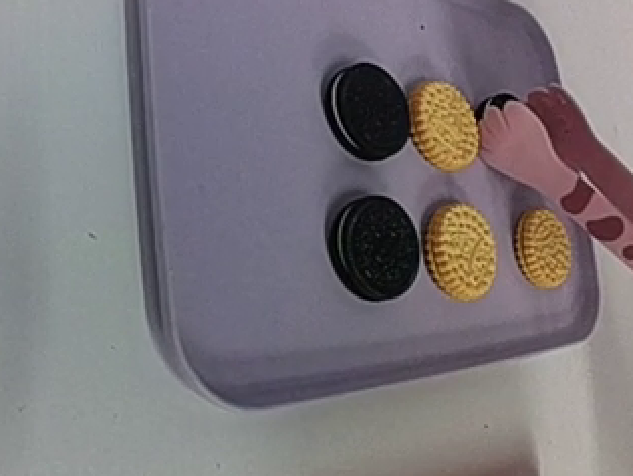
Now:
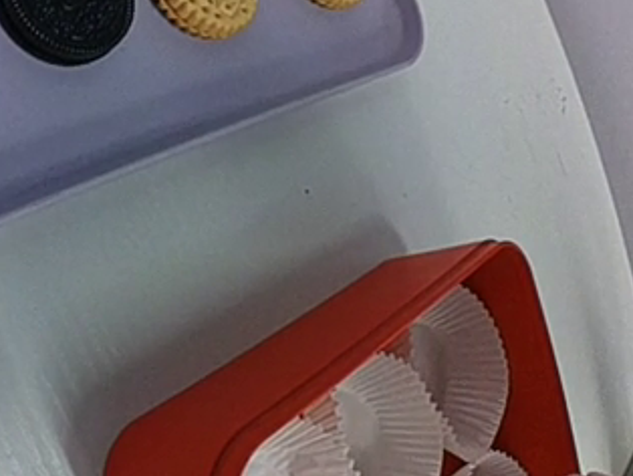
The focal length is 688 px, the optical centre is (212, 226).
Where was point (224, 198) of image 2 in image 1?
[434, 419]
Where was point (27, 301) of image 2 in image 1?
[297, 458]
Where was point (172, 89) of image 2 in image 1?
[423, 332]
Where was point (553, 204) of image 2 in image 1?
out of view
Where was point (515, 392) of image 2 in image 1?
out of view
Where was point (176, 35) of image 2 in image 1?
[434, 291]
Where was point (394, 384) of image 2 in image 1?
out of view
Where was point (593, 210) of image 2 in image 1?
out of view
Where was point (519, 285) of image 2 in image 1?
out of view
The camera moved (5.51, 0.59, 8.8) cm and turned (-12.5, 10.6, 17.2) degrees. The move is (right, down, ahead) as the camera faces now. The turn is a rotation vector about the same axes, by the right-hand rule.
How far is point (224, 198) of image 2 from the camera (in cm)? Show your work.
Match in image 1: (434, 419)
Lens distortion: too large to triangulate
Estimated depth: about 24.8 cm
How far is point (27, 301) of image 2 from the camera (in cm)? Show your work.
Match in image 1: (297, 458)
Lens distortion: too large to triangulate
Estimated depth: about 19.4 cm
